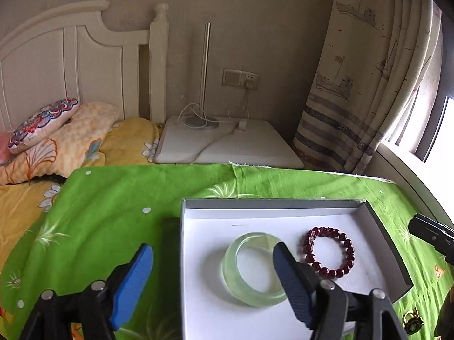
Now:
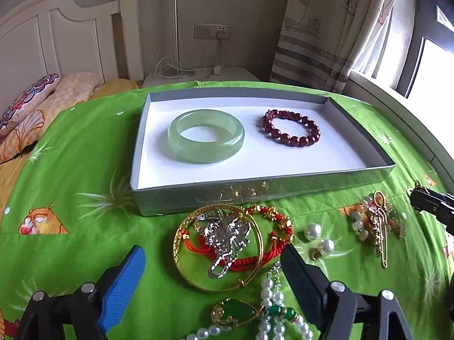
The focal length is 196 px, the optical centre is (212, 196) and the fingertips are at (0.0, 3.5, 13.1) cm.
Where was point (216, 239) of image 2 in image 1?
out of view
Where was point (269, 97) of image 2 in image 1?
[310, 207]
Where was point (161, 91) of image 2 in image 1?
[200, 197]
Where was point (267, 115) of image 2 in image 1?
[309, 239]
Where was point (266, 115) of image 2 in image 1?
[308, 239]
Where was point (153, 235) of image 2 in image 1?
out of view
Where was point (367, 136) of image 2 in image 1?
[393, 249]
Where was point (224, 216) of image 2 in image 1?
out of view
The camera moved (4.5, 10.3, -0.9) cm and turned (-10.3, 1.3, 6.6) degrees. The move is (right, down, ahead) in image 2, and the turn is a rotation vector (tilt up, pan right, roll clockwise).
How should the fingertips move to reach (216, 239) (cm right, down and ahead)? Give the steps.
Match in image 1: out of view, so can't triangulate
Estimated depth ≈ 12.6 cm
Right of the camera = (x - centre x) · depth / focal length = (216 - 212) · 12.6 / 196 = 0.3 cm
Down from the camera = (y - centre y) · depth / focal length = (239 - 196) · 12.6 / 196 = 2.8 cm
From the fingertips = (right, down, depth) - fingertips = (0.3, 2.8, 12.6) - (0.0, 3.5, 13.1) = (0.3, -0.7, -0.5) cm
Is that point where the fingertips would close? yes
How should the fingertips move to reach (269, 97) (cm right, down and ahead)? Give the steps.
Match in image 1: (310, 207)
Lens distortion: too large to triangulate
Estimated depth ≈ 25.6 cm
Right of the camera ≈ 8.4 cm
Down from the camera ≈ -14.7 cm
From the fingertips = (right, down, depth) - fingertips = (8.4, -14.7, 25.6) - (0.0, 3.5, 13.1) = (8.4, -18.2, 12.5) cm
Is that point where the fingertips would close? no
